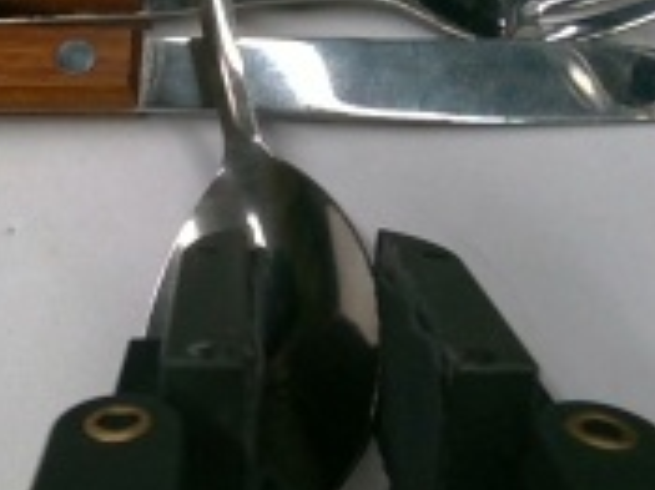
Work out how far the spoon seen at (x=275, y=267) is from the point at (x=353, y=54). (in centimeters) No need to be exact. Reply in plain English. Close to 5cm.
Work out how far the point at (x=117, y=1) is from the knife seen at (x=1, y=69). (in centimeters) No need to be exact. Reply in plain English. Close to 2cm.
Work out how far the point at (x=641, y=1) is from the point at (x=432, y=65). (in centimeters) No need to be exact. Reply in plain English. Close to 4cm.
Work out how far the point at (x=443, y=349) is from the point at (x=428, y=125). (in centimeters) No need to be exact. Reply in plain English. Close to 7cm.
